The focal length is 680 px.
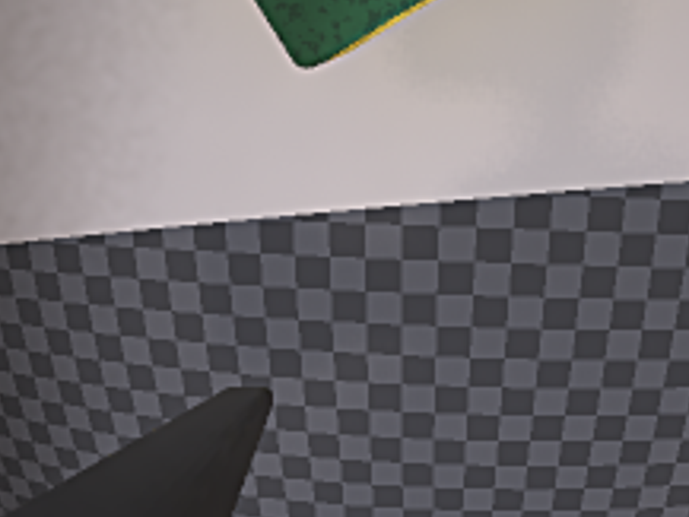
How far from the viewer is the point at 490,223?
15.4cm

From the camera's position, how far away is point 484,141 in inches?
5.70

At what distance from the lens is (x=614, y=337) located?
15.9 cm

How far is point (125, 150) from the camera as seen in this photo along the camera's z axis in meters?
0.160

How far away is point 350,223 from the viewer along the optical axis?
0.160 m

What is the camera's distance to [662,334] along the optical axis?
0.515 ft

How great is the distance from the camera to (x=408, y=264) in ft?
0.528

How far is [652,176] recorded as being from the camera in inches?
5.55

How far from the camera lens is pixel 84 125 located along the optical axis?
159mm
